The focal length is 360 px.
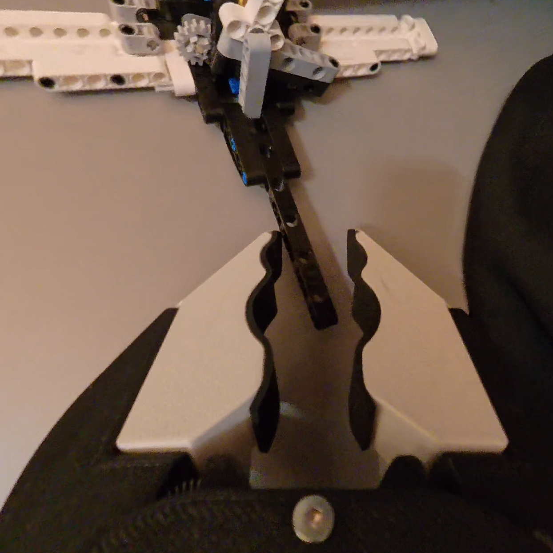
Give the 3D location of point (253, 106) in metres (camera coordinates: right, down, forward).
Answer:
(-0.008, -0.071, 0.152)

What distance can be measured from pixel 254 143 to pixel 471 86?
14.8 centimetres

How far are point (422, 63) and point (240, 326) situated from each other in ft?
0.66

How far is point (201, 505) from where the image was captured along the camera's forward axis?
53 millimetres

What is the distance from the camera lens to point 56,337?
0.14 metres

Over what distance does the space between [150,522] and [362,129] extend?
184mm

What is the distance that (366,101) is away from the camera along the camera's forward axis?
0.614 feet

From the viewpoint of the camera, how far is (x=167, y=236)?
155 millimetres

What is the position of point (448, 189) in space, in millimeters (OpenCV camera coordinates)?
(97, -49, 188)

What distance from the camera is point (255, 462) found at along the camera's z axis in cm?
14.5

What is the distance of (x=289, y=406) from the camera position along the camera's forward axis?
0.496ft

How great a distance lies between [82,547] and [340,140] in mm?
176

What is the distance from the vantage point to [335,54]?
179 mm

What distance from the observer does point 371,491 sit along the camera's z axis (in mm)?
52

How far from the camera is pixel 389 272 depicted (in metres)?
0.11

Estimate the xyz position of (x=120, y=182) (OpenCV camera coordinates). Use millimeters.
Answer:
(-62, -39, 155)
